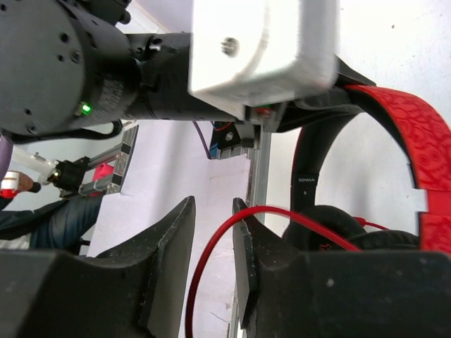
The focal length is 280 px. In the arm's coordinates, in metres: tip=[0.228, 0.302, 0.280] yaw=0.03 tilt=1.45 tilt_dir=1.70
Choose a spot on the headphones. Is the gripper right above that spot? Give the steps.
Headphones: at (412, 122)
Going straight down, the gripper lands at: (360, 274)
Gap right in the image: about 0.098 m
Gap up in the image: about 0.037 m
Image right, in the arm's axes = (cos(yaw), sin(yaw)) = (cos(0.03), sin(0.03)) = (1.000, 0.030)
Image up, in the arm's axes = (-sin(yaw), cos(yaw)) = (-0.030, 1.000)
Move = gap right * image right + gap up * image up = 0.098 * (1.000, 0.030) + 0.037 * (-0.030, 1.000) = (0.097, 0.040) m
Target = tip + move = (0.228, 0.302) + (0.097, 0.040) = (0.325, 0.342) m
Distance to move = sqrt(0.097^2 + 0.040^2) = 0.105 m
Lined up (within 0.02 m)? 0.105 >= 0.02, so no
